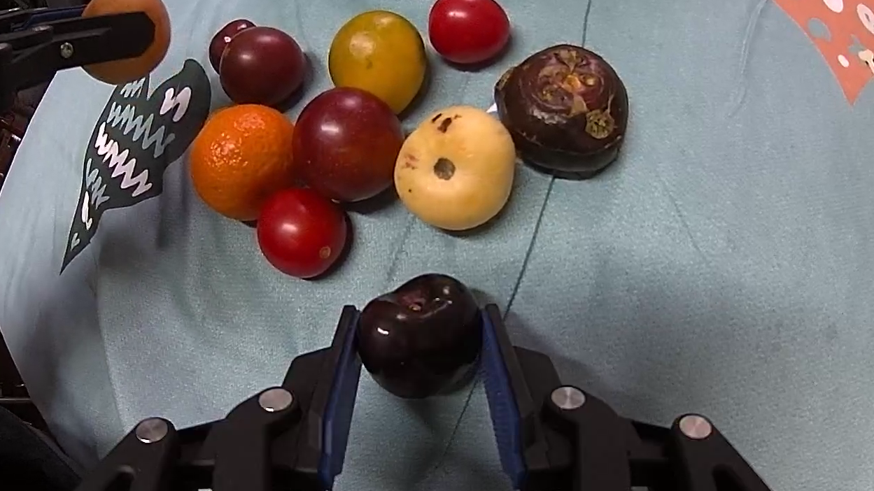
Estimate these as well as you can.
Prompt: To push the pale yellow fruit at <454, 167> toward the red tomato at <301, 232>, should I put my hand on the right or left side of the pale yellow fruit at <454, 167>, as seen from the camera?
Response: Right

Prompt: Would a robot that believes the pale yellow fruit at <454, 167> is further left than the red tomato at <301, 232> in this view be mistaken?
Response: Yes

